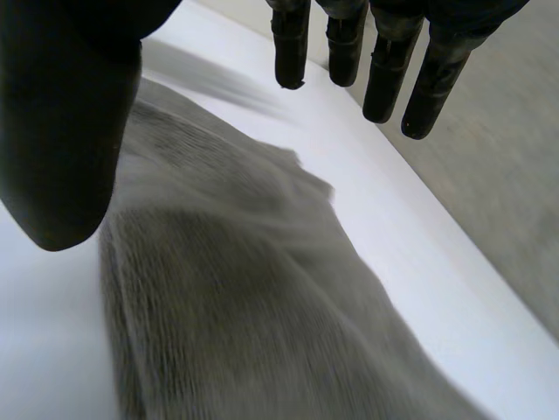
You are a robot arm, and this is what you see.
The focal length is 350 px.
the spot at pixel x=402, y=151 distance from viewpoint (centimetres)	73
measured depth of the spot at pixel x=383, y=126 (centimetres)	76
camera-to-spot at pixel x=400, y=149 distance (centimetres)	73
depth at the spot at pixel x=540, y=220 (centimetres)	54
